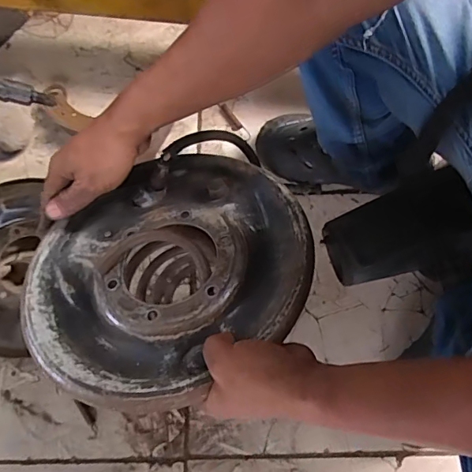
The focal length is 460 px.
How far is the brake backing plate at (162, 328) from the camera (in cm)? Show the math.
Edge pixels: (24, 281), (312, 281)
Physical size ≈ 28.1 cm
Size in the image = 312 - 24 = 288 px
Depth = focal length × physical size / size in the image = 460 × 28.1 / 288 = 44.9 cm
